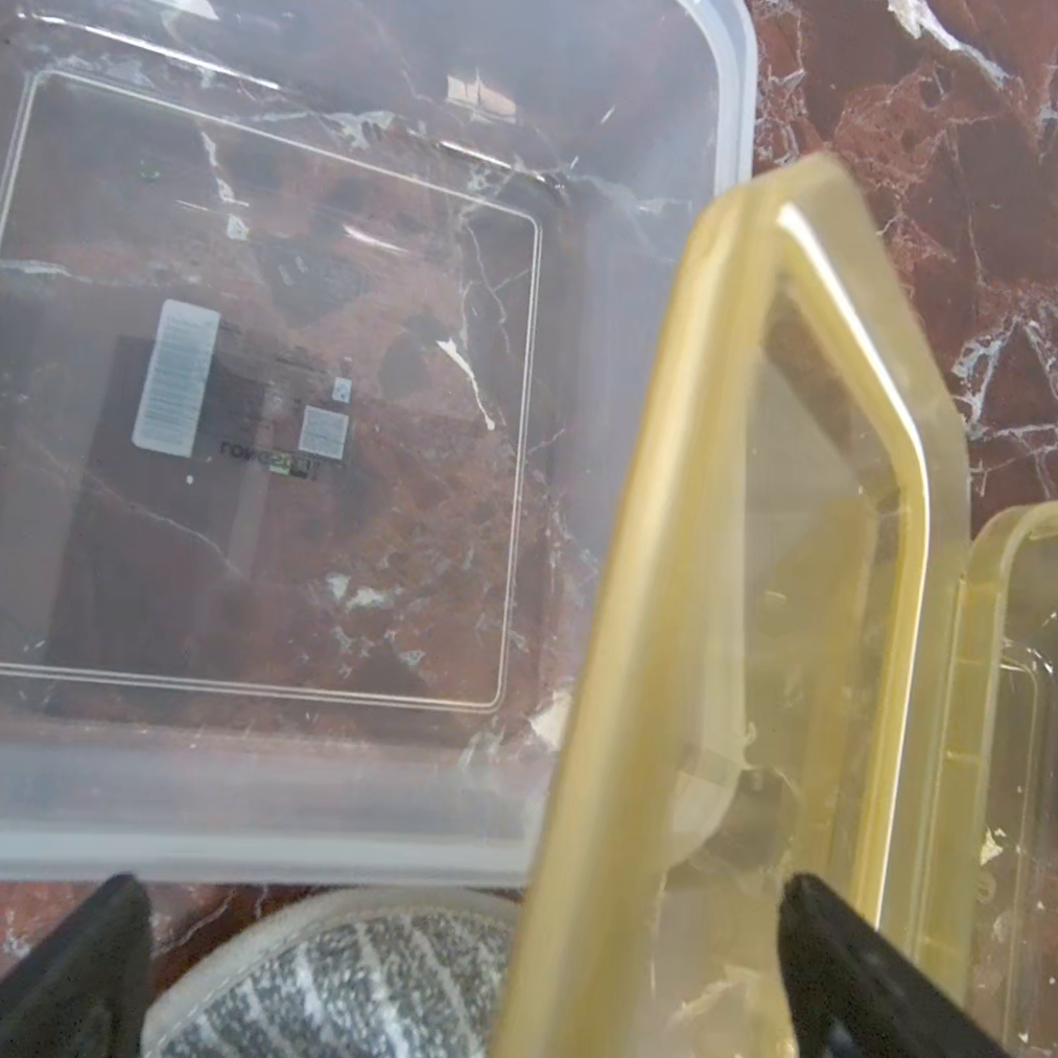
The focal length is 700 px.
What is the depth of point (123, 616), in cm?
16.0
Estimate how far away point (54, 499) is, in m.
0.158
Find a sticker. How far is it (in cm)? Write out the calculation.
Location: (185, 342)
Endpoints: (160, 451), (194, 306)
Size in the image = √((194 − 160)² + (451 − 306)²) = 149 px
Real size ≈ 3.5 cm
Distance from the camera = focal length × real size ÷ size in the image = 700 × 3.5 ÷ 149 = 16.4 cm
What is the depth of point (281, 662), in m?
0.169
